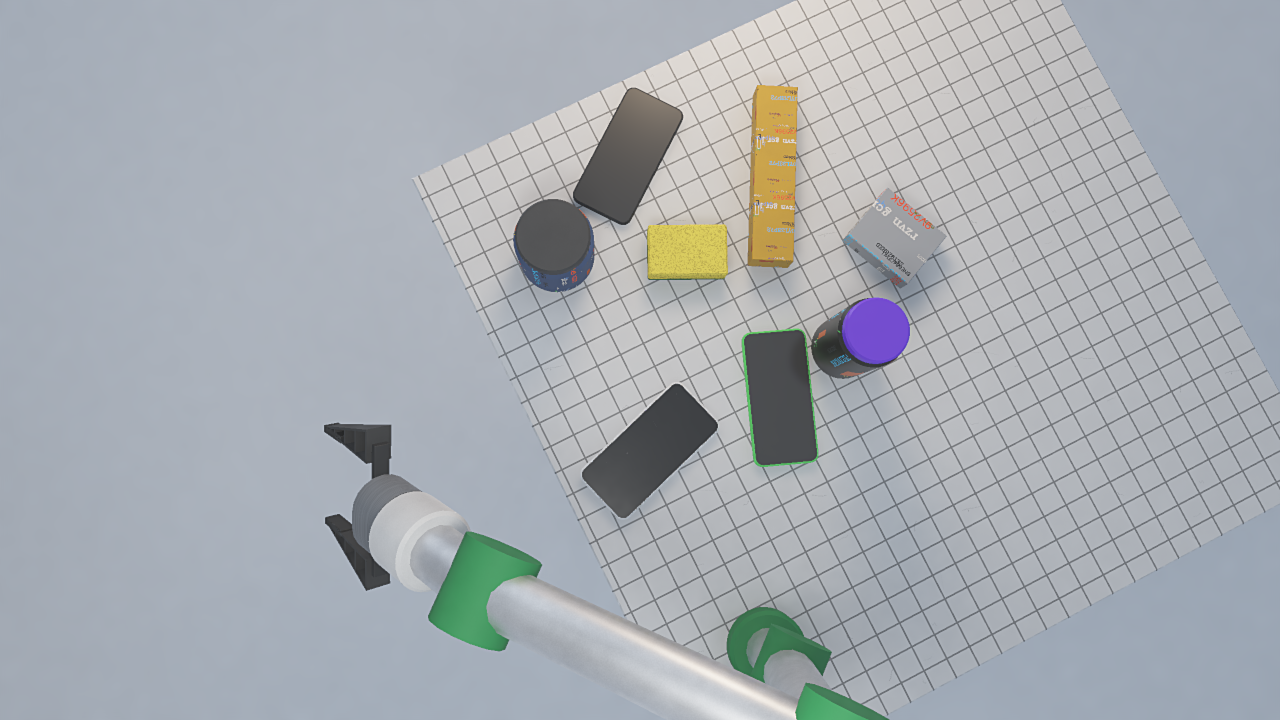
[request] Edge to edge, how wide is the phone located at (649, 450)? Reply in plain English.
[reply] Looks like 7.3 centimeters.
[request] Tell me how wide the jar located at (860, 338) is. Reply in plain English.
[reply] Best guess: 6.5 centimeters.
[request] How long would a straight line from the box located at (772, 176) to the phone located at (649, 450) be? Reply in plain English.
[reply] It comes to 33.2 centimeters.
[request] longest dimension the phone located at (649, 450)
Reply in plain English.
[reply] Roughly 15.2 centimeters.
